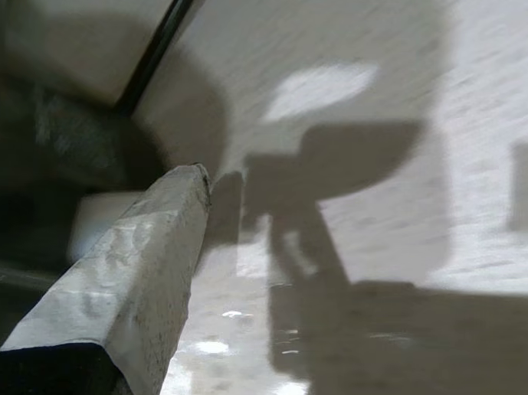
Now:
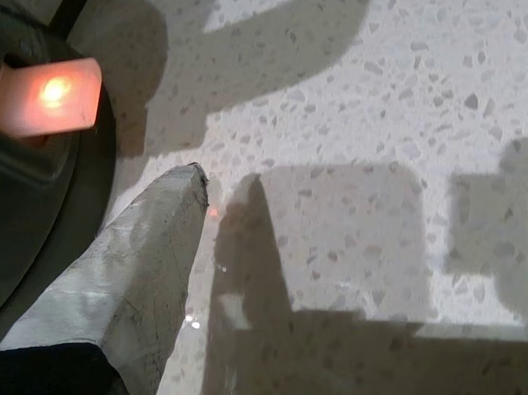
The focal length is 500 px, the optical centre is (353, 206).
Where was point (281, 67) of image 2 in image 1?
[344, 167]
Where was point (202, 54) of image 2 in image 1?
[267, 141]
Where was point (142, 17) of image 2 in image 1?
[211, 91]
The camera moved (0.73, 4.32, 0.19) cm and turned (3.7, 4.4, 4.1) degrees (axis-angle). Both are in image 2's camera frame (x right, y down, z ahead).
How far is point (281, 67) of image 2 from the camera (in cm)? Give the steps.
Same point in image 1: (344, 167)
Lens distortion: small
Without the rotation = (344, 167) rotated by (-3.7, -4.4, -4.1) degrees = (304, 201)
Shift in y = 201 - 67 = 134 px
Pixels from centre = 201 - 206 = -5 px
Depth = (focal length * move down - pixels from centre * move ahead) / shift = (500 * 4.32 - (-5) * 0.19) / 134 = (2160 - (-0.95)) / 134 = 2160.95 / 134 = 16.1 cm
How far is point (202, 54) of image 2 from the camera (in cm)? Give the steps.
Same point in image 1: (267, 141)
Lens distortion: small
Without the rotation = (267, 141) rotated by (-3.7, -4.4, -4.1) degrees = (224, 181)
Shift in y = 181 - 54 = 127 px
Pixels from centre = 181 - 206 = -25 px
Depth = (focal length * move down - pixels from centre * move ahead) / shift = (500 * 4.32 - (-25) * 0.19) / 127 = (2160 - (-4.75)) / 127 = 2164.75 / 127 = 17.0 cm
